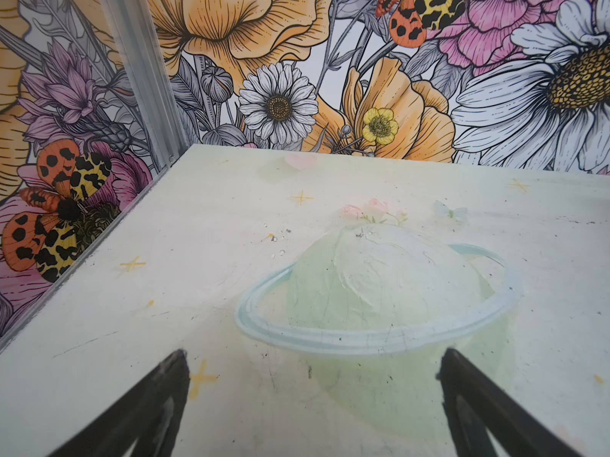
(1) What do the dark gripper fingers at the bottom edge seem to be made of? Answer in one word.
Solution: Plastic
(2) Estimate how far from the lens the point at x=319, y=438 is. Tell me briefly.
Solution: Roughly 16.4 cm from the viewpoint.
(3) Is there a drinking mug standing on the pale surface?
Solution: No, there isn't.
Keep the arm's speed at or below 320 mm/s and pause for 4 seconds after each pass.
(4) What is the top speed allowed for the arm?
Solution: The arm may move at up to 320 mm/s.
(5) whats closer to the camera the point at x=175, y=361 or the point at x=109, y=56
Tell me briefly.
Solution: The closer one is the point at x=175, y=361.
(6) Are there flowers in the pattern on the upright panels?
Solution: Yes, there are.
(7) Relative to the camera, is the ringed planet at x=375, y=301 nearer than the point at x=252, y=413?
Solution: No
